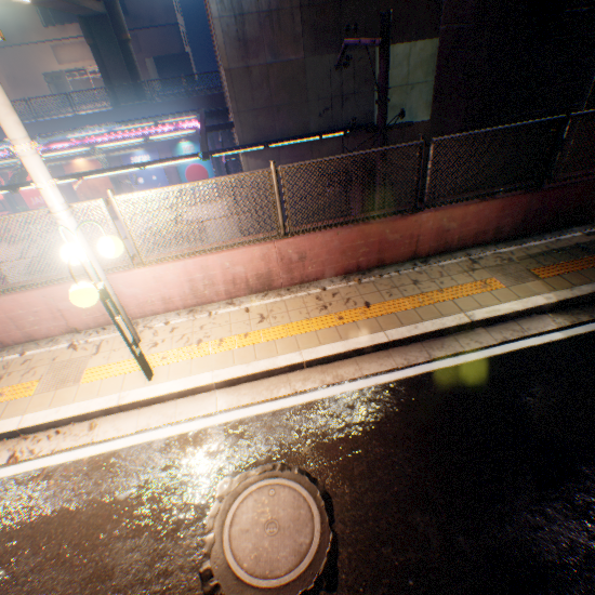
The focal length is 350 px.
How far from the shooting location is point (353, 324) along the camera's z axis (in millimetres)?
5744

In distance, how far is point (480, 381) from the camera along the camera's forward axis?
15.7ft

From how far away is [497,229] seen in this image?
23.1 ft

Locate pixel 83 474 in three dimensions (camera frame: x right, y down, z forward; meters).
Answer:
(-2.73, 2.27, 4.33)

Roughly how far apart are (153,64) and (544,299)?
171 feet

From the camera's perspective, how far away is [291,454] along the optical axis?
4219 mm

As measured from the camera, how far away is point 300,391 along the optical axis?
197 inches

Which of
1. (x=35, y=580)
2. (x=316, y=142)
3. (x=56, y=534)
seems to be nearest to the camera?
(x=35, y=580)

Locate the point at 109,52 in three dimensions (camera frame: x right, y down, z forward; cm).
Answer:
(-1521, -1975, 2945)

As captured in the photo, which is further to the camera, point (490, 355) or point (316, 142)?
point (316, 142)

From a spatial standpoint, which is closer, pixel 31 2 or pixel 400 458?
pixel 400 458

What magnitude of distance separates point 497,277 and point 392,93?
1273 cm

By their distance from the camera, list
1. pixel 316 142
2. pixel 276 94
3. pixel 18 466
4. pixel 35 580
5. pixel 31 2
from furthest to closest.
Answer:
pixel 31 2, pixel 316 142, pixel 276 94, pixel 18 466, pixel 35 580

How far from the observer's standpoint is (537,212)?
6995mm

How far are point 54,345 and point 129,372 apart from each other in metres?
1.88

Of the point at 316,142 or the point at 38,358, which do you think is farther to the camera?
the point at 316,142

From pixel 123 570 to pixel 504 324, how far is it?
6.09m

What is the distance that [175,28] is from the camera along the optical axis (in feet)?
126

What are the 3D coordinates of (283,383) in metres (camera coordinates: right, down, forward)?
(-0.20, 1.31, 5.14)

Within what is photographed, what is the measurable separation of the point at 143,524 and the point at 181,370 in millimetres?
2110

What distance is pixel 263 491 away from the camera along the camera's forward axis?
389 centimetres

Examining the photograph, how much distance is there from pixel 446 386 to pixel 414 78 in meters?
15.5

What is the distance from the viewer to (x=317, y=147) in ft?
53.6
